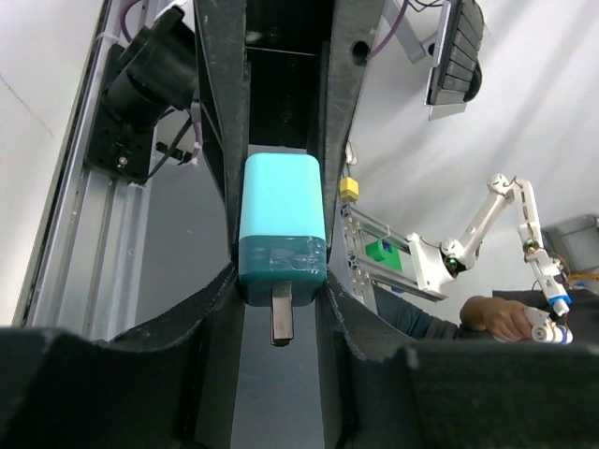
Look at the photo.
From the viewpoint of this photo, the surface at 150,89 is 39 cm away.
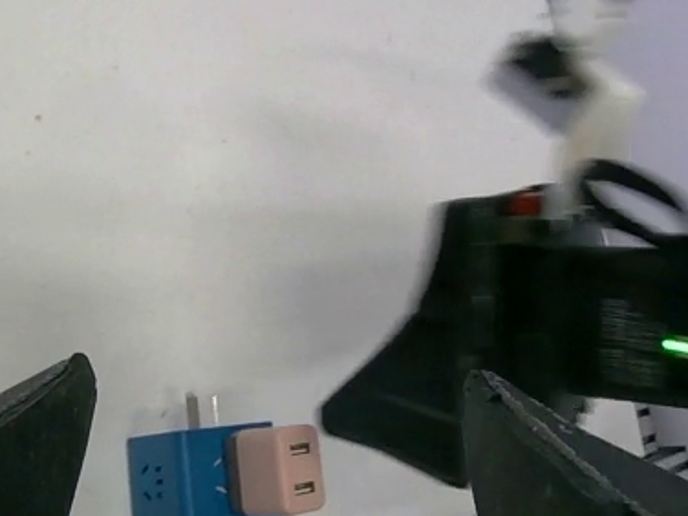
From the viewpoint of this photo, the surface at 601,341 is 25 cm away.
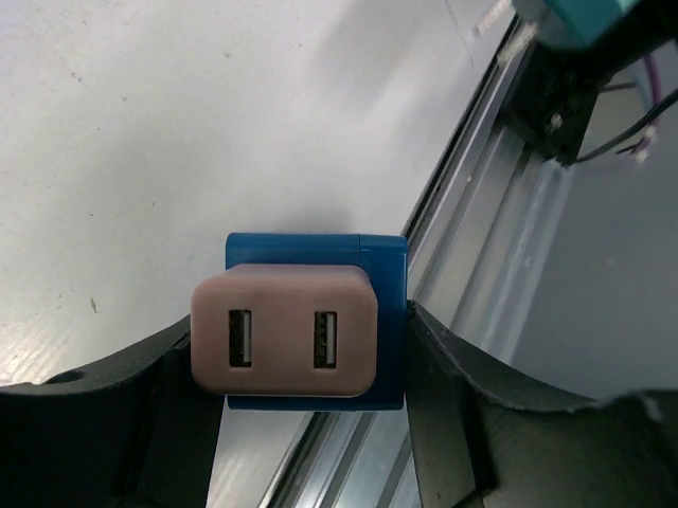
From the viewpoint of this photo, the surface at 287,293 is 9 cm away.
